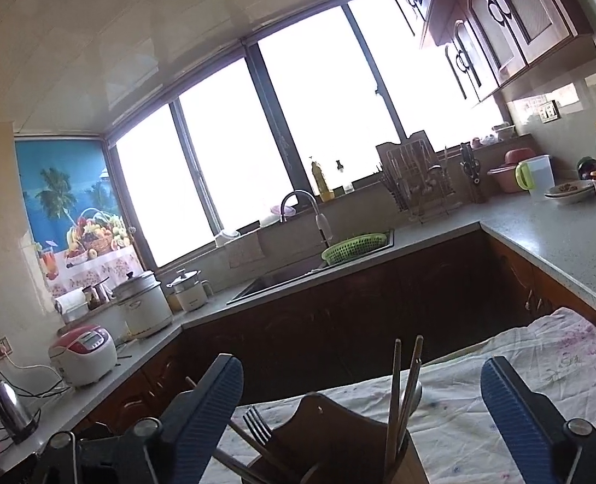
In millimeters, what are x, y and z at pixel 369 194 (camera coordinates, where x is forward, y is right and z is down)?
(1693, 364, -245)

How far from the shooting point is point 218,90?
2.050 meters

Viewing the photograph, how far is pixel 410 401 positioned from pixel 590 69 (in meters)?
1.229

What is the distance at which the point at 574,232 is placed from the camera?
59.1 centimetres

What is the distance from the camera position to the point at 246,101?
6.601 feet

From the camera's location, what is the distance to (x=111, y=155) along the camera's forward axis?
230.0 centimetres

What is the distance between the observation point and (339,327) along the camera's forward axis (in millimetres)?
1327

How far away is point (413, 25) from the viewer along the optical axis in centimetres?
141.9

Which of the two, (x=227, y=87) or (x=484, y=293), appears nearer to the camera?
(x=484, y=293)

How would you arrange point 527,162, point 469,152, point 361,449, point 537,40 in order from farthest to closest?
point 469,152, point 527,162, point 537,40, point 361,449

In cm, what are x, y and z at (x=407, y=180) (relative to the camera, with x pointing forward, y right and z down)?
(147.0, 49.1, -28.7)

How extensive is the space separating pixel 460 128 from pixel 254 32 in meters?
1.417

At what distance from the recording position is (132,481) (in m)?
0.054

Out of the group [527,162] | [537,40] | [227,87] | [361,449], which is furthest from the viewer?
[227,87]

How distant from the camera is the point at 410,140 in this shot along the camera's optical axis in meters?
1.553

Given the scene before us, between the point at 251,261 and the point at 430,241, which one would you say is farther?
the point at 251,261

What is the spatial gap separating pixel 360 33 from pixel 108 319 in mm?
2218

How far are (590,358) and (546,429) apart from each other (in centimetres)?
42.6

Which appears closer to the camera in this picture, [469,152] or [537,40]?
[537,40]

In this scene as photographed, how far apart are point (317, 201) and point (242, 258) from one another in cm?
54.9

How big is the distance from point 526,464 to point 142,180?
2625mm

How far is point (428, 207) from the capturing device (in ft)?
4.873

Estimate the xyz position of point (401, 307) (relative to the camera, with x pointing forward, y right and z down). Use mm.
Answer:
(1242, 395, 254)
